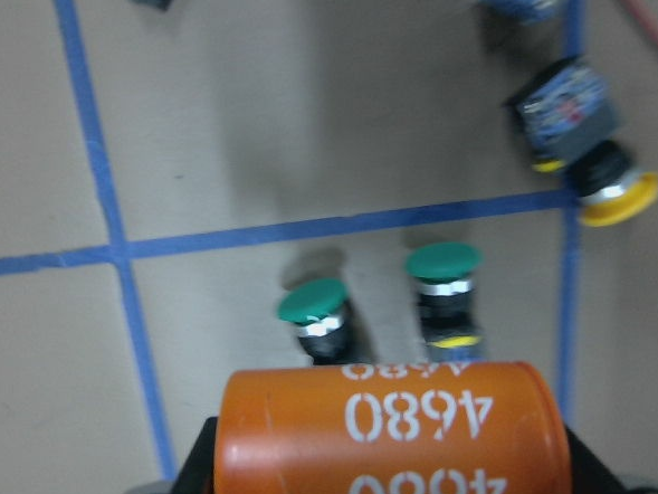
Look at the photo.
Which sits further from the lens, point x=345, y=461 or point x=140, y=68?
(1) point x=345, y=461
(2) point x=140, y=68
2
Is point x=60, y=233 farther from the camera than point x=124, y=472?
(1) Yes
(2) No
2
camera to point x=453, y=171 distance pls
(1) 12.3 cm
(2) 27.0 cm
2
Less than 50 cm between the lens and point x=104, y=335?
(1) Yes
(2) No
1
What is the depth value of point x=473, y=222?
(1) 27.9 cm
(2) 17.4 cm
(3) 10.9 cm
1
